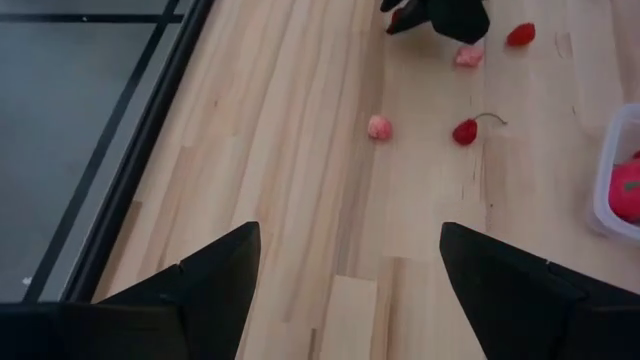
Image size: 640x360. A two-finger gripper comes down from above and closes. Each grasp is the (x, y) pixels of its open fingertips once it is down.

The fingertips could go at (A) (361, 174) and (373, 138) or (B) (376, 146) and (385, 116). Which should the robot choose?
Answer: B

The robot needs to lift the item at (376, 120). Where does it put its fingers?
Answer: [[375, 152], [385, 110]]

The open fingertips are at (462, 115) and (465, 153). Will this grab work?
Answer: Yes

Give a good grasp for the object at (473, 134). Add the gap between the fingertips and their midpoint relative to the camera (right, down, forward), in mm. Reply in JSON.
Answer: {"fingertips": [[459, 112], [472, 158]], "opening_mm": 58, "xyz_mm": [152, -51, 343]}

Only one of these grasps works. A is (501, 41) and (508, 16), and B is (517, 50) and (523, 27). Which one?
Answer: B

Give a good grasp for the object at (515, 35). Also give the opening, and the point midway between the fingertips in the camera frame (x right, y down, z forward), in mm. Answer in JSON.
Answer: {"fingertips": [[502, 22], [541, 56]], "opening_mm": 67, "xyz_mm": [235, -170, 378]}

